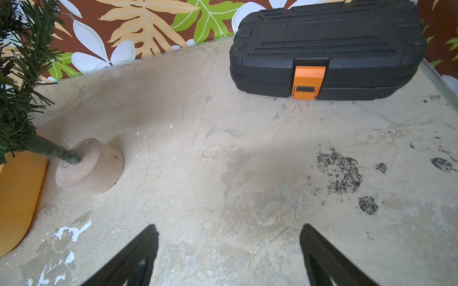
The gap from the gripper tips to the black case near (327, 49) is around 0.239 m.
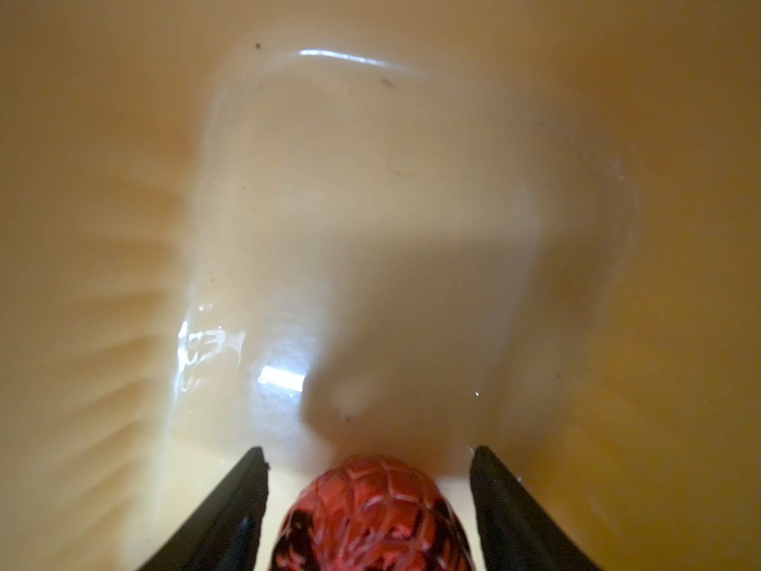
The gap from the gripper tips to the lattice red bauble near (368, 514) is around 0.012 m.
